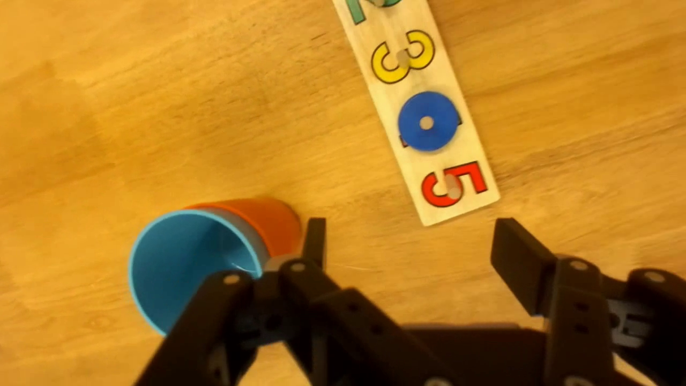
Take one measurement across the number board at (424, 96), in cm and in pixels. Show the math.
Physical span ≈ 5.5 cm
Edges: (379, 115), (458, 83)
Span in pixels = √((458 − 379)² + (115 − 83)²) = 85 px
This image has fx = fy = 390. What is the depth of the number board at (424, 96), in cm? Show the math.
Depth = focal length × physical span / span in pixels = 390 × 5.5 / 85 = 25.2 cm
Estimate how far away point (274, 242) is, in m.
0.237
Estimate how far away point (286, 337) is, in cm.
11.7
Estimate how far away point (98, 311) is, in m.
0.355
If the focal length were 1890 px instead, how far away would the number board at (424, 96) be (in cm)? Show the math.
Depth = focal length × physical span / span in pixels = 1890 × 5.5 / 85 = 122.3 cm
